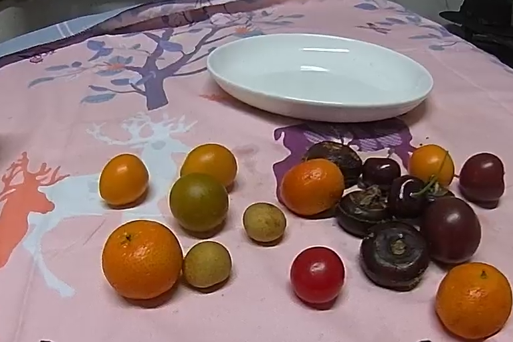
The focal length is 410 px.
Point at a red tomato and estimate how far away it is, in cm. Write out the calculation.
Location: (315, 270)
Edge pixels: (317, 247), (317, 304)
Span in pixels = 304 - 247 = 57 px
True span ≈ 3.1 cm
Distance = focal length × true span / span in pixels = 410 × 3.1 / 57 = 22.3 cm
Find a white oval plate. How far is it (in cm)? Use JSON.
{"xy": [308, 76], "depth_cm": 46.9}
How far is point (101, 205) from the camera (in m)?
0.295
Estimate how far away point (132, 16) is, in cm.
65.3
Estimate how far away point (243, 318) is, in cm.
21.6
